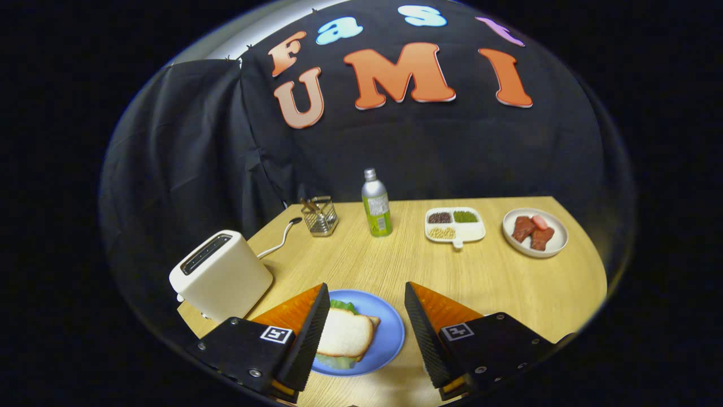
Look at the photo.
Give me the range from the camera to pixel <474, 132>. About 19.6 inches
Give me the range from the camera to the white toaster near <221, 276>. About 9.9 inches
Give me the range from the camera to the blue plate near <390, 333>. About 9.0 inches
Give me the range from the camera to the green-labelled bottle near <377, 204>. About 17.8 inches
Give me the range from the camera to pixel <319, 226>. About 21.6 inches
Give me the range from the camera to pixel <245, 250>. About 12.7 inches
